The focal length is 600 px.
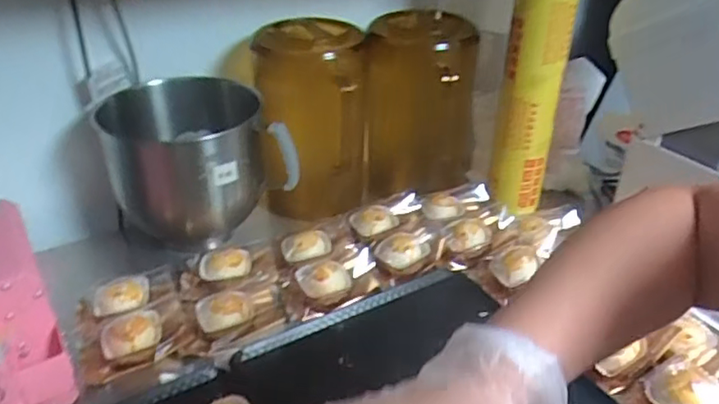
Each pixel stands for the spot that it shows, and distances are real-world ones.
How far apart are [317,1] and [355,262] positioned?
45.8 cm

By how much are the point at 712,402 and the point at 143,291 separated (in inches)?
27.33

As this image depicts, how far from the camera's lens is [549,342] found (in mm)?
280

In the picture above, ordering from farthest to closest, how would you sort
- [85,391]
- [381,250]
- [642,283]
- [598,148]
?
1. [598,148]
2. [381,250]
3. [85,391]
4. [642,283]

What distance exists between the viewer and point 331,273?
2.714 ft

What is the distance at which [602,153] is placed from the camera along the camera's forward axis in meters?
1.15

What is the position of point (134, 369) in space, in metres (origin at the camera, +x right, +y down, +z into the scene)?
(-0.271, 0.201, 0.728)

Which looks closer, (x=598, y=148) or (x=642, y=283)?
(x=642, y=283)

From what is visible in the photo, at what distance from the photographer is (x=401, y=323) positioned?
0.80 meters

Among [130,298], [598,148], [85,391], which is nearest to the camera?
[85,391]

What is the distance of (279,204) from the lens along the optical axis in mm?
1097

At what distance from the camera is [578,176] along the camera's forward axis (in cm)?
113.9

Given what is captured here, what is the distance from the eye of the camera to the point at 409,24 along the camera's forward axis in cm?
99.1

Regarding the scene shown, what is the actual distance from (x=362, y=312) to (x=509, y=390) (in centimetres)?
59.2

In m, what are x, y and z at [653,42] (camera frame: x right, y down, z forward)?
(0.399, -0.216, 0.819)

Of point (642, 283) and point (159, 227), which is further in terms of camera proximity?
point (159, 227)

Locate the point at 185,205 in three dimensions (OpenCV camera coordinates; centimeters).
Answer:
(-25.4, 0.5, 87.9)

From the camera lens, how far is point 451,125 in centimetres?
106.0

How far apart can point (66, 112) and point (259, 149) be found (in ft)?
1.07

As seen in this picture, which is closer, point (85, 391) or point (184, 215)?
point (85, 391)

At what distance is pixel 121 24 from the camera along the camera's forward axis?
0.91 meters

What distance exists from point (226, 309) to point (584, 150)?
74.4 centimetres

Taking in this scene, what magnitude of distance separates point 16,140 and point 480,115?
0.79 meters
